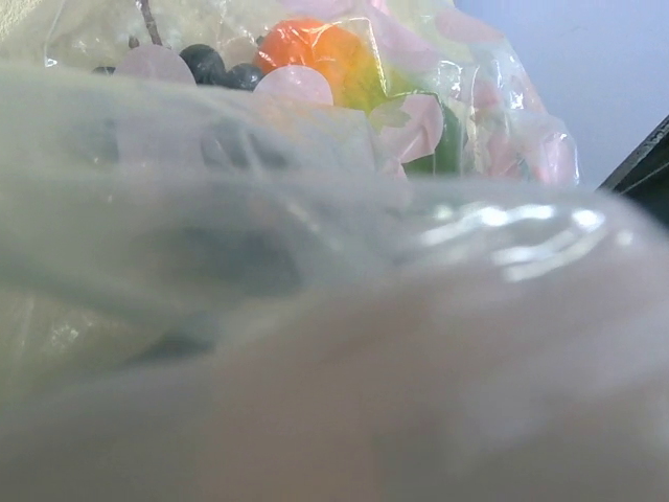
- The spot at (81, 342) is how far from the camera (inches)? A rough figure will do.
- 5 in
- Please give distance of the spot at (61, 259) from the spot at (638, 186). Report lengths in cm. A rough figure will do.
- 16 cm
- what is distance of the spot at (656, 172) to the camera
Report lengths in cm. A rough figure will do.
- 13 cm
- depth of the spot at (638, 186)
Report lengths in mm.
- 129 mm
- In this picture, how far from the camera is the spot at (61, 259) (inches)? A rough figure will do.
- 5 in
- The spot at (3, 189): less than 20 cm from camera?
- yes
